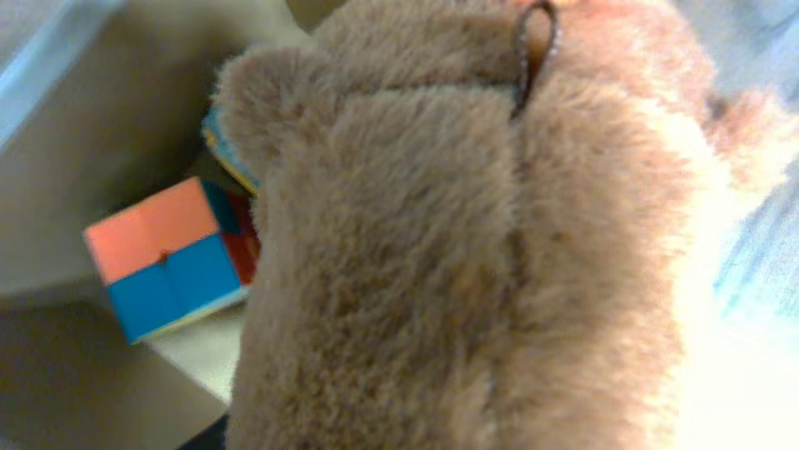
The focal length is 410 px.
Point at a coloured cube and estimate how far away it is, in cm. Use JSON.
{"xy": [172, 249], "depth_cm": 15.1}
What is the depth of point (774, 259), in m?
0.214
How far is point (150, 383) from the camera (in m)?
0.182
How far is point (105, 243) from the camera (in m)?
0.149
